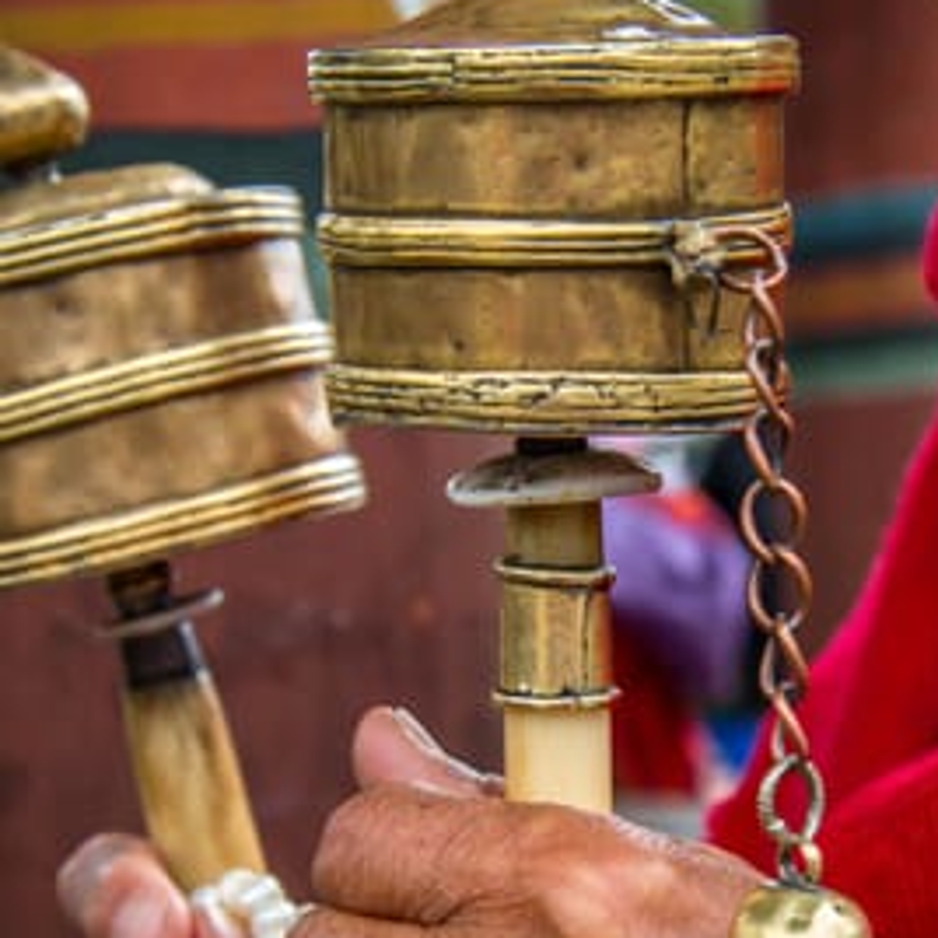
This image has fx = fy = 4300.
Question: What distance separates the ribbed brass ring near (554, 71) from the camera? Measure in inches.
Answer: 26.0

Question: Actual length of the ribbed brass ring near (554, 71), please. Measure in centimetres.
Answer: 7.5

